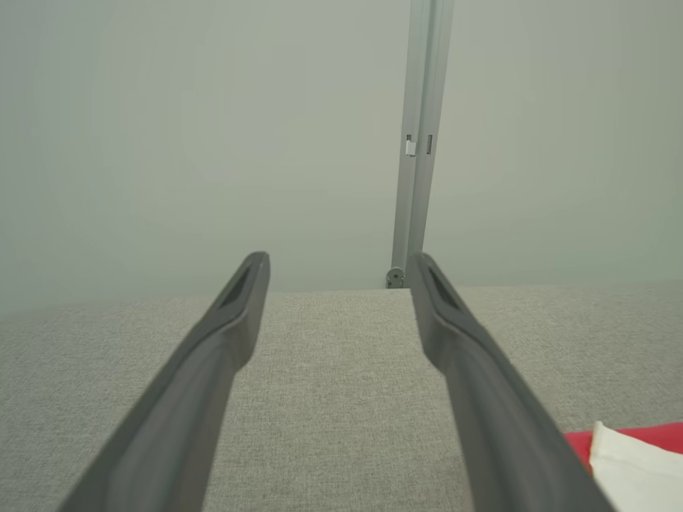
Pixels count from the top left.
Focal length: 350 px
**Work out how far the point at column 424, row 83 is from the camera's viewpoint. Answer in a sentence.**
The point at column 424, row 83 has a depth from the camera of 0.586 m.

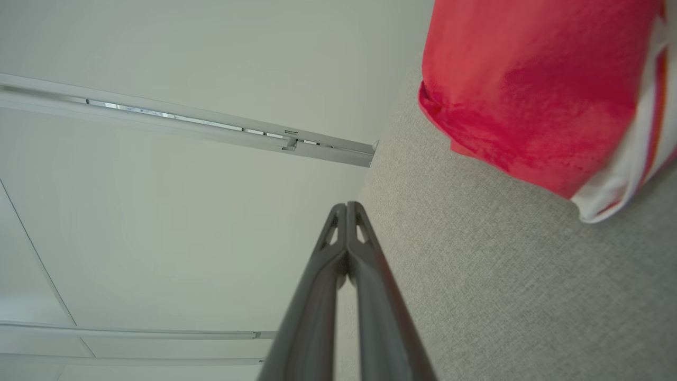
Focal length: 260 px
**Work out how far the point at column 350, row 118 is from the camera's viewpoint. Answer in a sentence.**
The point at column 350, row 118 has a depth from the camera of 0.723 m.

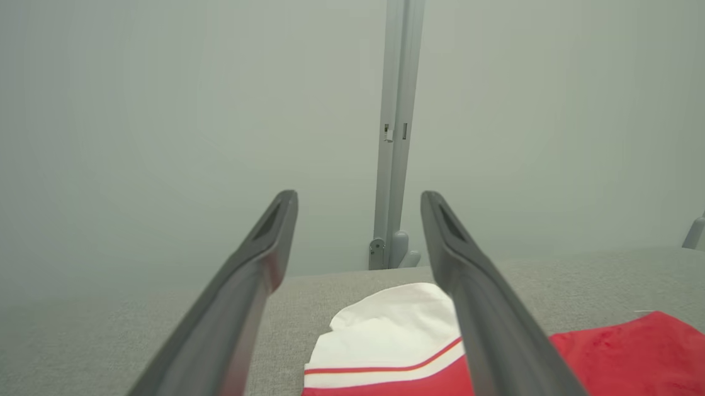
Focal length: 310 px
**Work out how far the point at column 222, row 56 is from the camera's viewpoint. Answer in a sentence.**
The point at column 222, row 56 has a depth from the camera of 0.509 m.

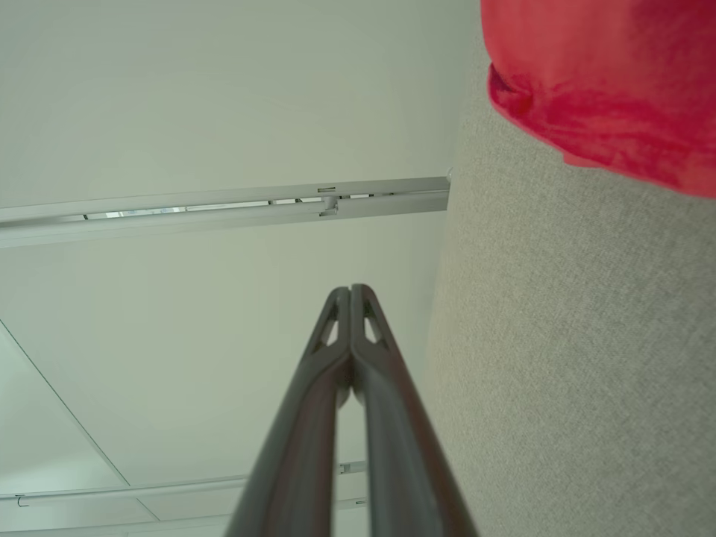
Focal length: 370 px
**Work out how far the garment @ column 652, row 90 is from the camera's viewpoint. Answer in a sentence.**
The garment @ column 652, row 90 has a depth from the camera of 0.099 m.

